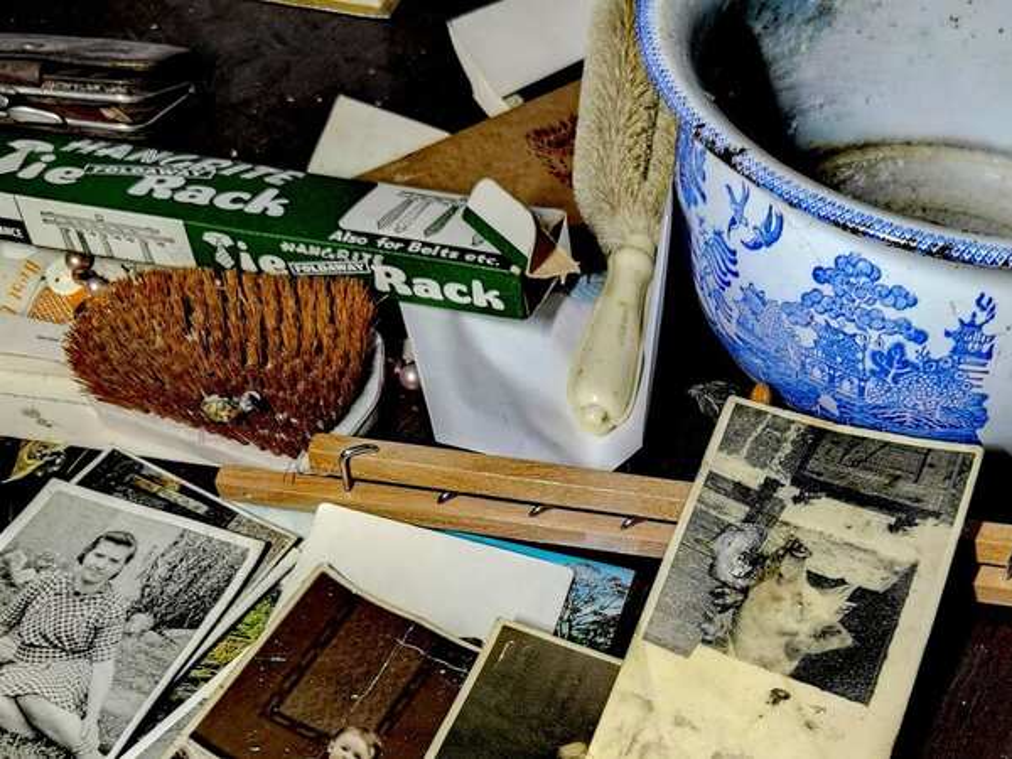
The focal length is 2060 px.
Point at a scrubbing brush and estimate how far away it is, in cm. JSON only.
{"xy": [228, 353], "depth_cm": 82.9}
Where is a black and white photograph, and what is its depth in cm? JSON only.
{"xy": [807, 547], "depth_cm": 75.0}
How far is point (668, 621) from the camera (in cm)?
73.0
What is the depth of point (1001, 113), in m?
0.904
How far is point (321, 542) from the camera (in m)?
0.806
